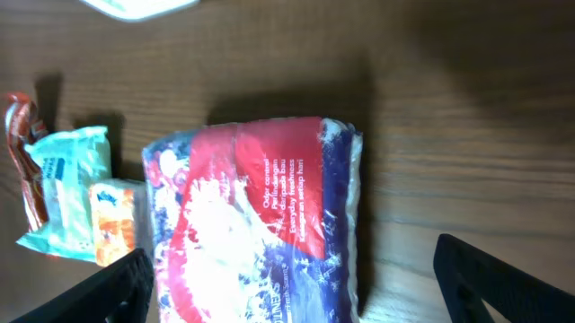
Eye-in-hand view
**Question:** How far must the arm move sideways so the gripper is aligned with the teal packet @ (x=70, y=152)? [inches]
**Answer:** left: 7.1

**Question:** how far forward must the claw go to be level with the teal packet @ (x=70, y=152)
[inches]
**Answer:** 5.8

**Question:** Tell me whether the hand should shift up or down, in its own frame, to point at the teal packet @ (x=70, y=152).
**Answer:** down

